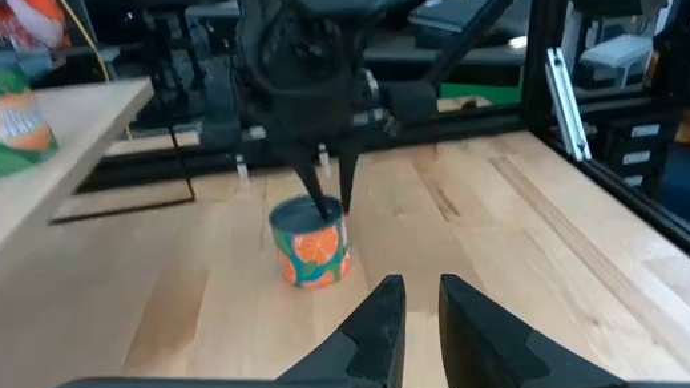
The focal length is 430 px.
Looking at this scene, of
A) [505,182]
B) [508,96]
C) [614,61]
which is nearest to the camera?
[505,182]

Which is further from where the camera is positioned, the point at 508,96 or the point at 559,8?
the point at 508,96

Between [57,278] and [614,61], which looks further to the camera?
[614,61]

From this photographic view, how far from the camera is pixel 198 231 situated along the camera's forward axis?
469mm

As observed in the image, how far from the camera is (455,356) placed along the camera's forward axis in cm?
8.4

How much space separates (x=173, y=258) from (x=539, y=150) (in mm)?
459

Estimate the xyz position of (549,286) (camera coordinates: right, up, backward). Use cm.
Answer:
(17.0, -7.6, -34.0)

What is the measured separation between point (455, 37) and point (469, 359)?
553 mm

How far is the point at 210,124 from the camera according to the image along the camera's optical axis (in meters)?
0.36

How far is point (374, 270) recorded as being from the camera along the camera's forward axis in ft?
1.26

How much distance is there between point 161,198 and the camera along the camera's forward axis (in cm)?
54.3

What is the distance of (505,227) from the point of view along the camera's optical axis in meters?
0.42

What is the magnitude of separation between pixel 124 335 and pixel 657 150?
0.74 m

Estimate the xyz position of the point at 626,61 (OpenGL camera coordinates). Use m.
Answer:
(0.707, 0.333, -1.036)

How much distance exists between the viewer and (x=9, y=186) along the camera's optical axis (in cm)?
26.1

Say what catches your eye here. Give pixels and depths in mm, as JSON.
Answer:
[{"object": "tin", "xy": [311, 242], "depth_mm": 347}]

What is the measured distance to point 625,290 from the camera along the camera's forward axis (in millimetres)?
325

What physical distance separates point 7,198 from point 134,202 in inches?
11.86
